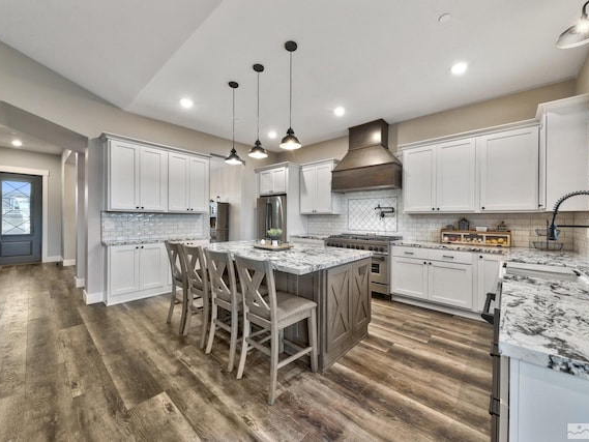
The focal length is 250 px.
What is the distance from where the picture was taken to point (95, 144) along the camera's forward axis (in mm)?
3900

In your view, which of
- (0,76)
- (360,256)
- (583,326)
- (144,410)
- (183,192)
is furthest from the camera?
(183,192)

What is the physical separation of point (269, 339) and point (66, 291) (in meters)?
4.13

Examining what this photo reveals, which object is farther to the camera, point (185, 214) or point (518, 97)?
point (185, 214)

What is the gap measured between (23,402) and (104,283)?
7.59 feet

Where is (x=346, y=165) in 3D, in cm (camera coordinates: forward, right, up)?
(441, 92, 98)

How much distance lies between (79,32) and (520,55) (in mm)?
4439

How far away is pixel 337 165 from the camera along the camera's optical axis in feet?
15.3

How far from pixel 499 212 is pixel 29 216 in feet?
32.8

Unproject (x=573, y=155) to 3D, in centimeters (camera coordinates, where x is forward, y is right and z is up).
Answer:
(247, 285, 66)

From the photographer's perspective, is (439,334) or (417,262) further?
(417,262)

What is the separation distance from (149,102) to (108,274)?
256 cm

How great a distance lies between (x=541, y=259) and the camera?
89.2 inches

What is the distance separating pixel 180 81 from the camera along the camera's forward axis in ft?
10.5

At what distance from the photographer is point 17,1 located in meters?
2.35

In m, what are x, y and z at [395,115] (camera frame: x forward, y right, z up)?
(3.93, 1.61, 1.66)

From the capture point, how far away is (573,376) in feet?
1.94

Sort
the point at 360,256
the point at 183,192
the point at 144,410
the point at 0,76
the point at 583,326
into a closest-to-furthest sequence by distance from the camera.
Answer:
the point at 583,326 < the point at 144,410 < the point at 360,256 < the point at 0,76 < the point at 183,192

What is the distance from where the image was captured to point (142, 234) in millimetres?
4379

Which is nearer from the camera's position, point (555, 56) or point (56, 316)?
point (555, 56)

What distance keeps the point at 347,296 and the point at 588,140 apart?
2.81 meters

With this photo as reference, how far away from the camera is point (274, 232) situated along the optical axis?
297cm

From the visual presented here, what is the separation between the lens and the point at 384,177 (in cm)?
387
